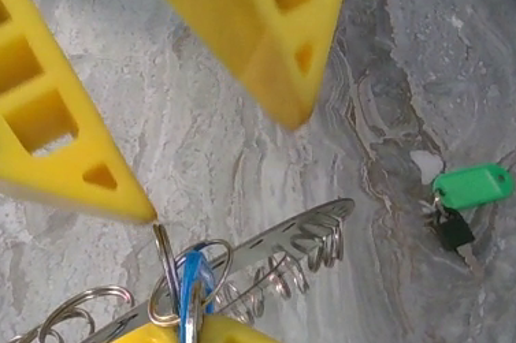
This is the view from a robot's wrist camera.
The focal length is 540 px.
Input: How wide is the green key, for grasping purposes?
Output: 0.022 m
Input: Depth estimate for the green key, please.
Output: 0.304 m
